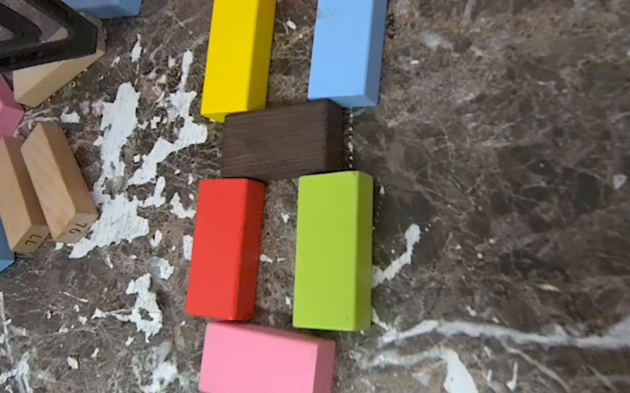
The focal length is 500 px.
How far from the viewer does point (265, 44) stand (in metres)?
0.256

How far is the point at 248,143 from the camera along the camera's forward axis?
24.1cm

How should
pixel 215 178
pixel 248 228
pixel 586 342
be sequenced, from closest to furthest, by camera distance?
pixel 586 342
pixel 248 228
pixel 215 178

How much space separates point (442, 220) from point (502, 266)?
0.095 feet

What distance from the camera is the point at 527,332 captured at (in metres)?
0.176

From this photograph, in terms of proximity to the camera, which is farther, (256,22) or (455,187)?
(256,22)

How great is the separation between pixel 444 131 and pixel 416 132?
1.3cm

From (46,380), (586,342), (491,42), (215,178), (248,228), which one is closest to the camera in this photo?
(586,342)

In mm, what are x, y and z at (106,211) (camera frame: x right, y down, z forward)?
(-122, 7, 314)

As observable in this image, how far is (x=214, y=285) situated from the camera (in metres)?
0.240

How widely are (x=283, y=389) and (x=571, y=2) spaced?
183 millimetres

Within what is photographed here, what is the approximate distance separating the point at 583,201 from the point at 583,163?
0.042 ft

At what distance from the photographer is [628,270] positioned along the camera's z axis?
0.527 ft

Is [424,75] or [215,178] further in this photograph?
[215,178]

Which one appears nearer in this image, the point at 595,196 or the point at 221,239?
the point at 595,196

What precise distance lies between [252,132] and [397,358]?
0.115 m

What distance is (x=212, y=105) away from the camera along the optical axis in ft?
0.845

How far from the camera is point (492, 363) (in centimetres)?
18.1

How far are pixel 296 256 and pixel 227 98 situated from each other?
85 mm

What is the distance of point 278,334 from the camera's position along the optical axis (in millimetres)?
218

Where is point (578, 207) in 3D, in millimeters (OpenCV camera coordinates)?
(95, 4, 172)

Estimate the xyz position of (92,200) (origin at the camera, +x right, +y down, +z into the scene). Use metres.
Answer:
(-0.133, 0.002, 0.322)

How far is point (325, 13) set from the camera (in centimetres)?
22.6
